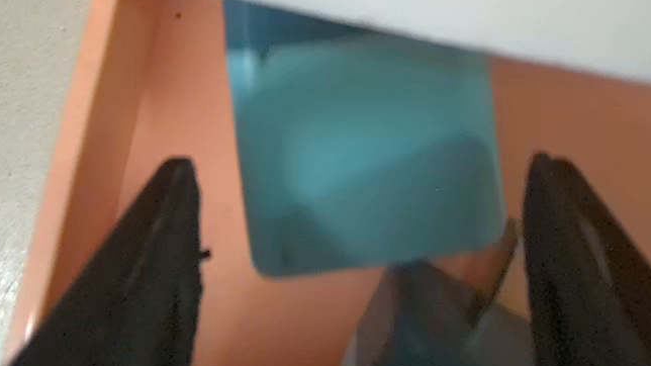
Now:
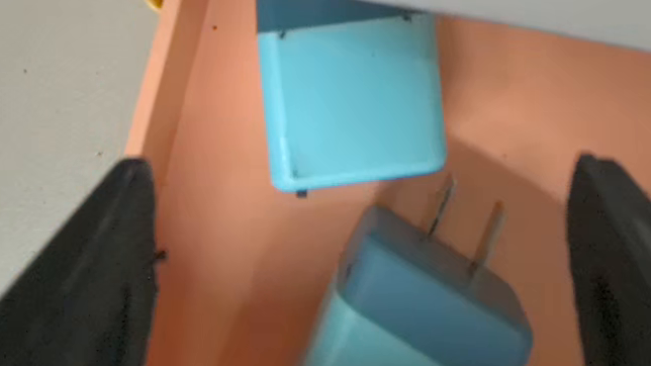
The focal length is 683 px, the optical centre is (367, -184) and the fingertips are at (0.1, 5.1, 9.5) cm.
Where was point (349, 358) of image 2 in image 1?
out of view
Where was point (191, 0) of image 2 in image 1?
out of view
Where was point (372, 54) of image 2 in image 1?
[397, 78]
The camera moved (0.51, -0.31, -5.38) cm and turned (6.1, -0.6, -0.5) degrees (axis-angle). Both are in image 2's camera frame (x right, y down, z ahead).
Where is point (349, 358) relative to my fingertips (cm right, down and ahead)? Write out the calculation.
Match in image 1: out of view, so can't triangulate
Estimated depth ~ 14.1 cm
Right of the camera ~ -0.4 cm
Down from the camera ~ 10.5 cm
From the fingertips = (right, down, depth) - fingertips = (-0.4, 10.5, 14.1) - (0.1, 5.1, 9.5) = (-0.5, 5.4, 4.6) cm
Between the fingers? no
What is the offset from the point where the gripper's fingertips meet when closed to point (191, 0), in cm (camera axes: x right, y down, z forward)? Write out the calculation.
Match in image 1: out of view, so can't triangulate
Estimated depth ~ 17.0 cm
Right of the camera ~ -4.4 cm
Down from the camera ~ 4.3 cm
From the fingertips = (right, down, depth) - fingertips = (-4.4, 4.3, 17.0) - (0.1, 5.1, 9.5) = (-4.5, -0.8, 7.5) cm
Between the fingers? no
